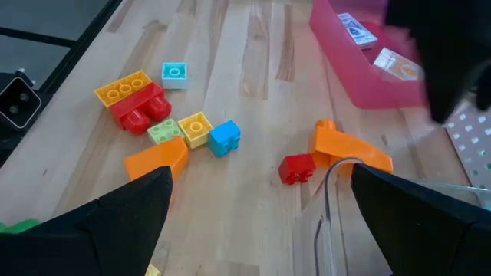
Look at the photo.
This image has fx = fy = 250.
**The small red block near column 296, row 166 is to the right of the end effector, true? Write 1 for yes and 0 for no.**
1

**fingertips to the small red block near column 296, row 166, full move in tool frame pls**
right 0.045 m, down 0.071 m, forward 0.148 m

